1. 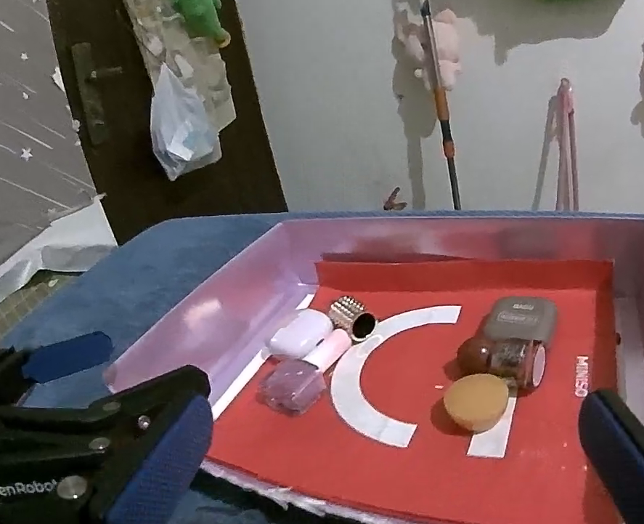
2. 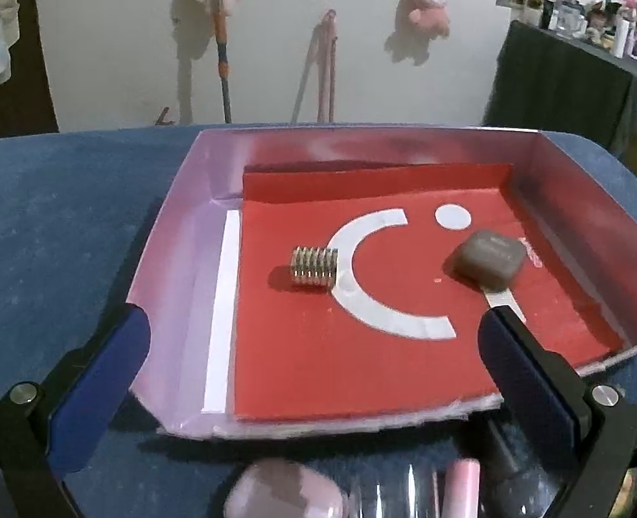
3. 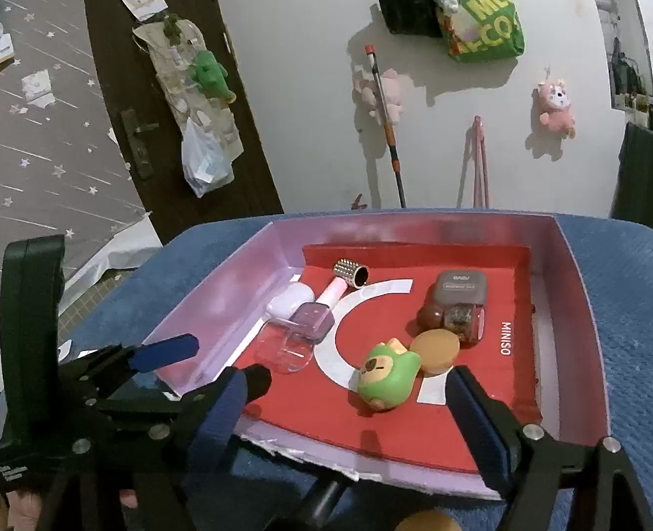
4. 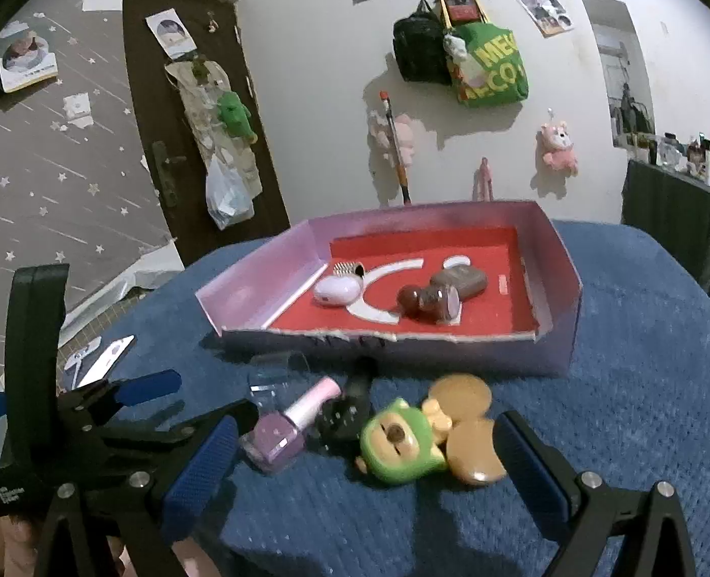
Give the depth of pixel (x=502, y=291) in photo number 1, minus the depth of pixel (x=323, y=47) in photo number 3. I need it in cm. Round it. -79
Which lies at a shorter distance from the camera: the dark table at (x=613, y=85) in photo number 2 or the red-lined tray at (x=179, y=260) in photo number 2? red-lined tray
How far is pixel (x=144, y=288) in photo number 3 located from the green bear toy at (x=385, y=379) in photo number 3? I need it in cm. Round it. 50
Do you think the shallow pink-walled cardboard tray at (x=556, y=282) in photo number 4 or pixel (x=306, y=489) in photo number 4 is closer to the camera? pixel (x=306, y=489) in photo number 4
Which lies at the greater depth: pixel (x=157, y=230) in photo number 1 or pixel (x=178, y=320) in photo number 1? pixel (x=157, y=230) in photo number 1
